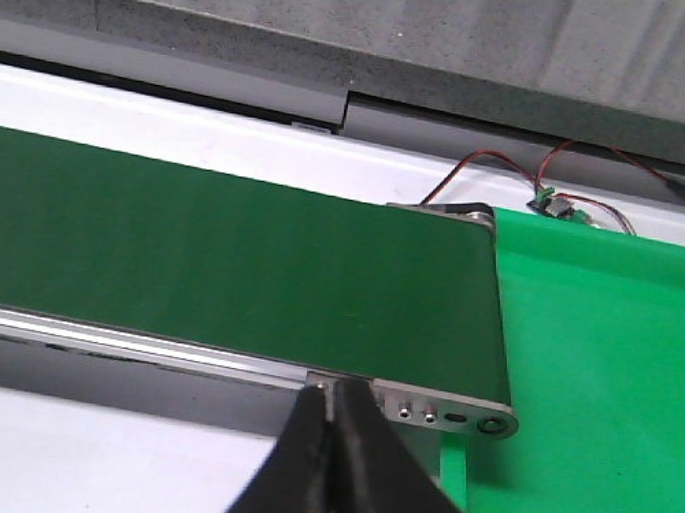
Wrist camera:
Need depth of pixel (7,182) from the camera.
about 40.5 cm
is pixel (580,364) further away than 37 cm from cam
yes
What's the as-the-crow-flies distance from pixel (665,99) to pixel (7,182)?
about 53.3 cm
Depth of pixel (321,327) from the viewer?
about 37.0 cm
